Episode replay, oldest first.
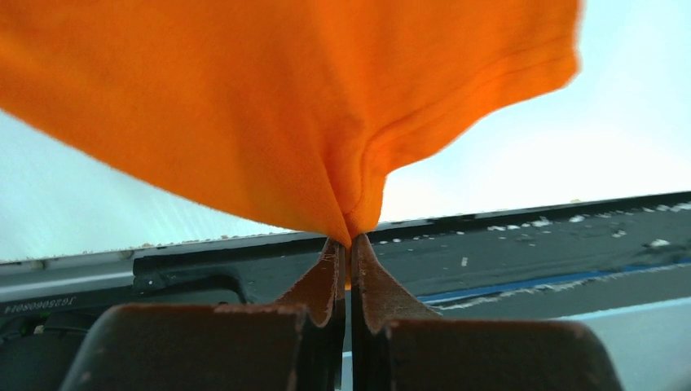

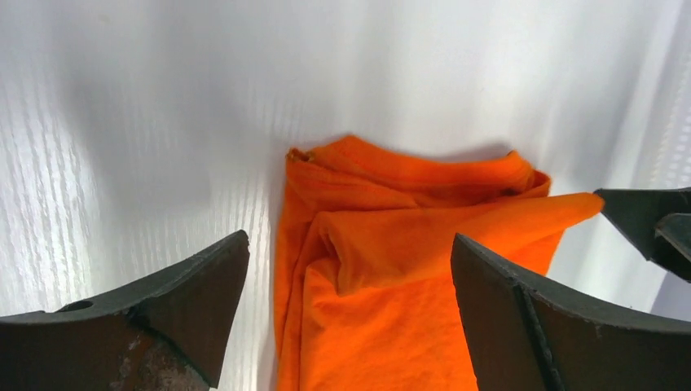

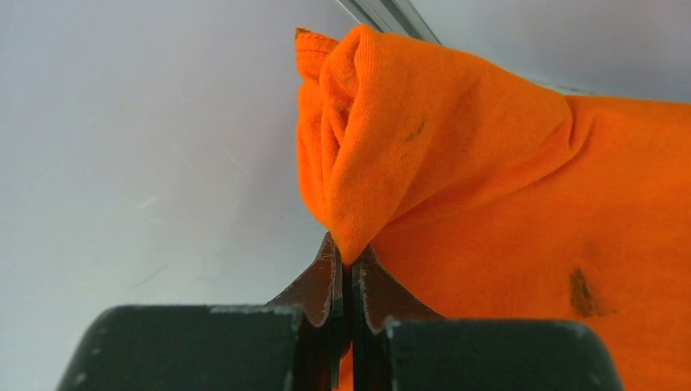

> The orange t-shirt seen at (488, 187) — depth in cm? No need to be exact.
~17 cm
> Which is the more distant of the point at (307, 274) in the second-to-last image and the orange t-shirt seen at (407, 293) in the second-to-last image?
the orange t-shirt seen at (407, 293) in the second-to-last image
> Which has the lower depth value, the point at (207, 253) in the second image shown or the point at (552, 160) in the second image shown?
the point at (207, 253) in the second image shown
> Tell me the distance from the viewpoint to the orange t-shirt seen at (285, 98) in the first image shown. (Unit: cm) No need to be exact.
~13 cm
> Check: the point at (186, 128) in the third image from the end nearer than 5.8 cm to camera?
no
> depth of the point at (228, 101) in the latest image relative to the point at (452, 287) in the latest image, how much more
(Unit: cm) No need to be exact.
~8 cm
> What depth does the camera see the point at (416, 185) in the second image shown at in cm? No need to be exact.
~22 cm
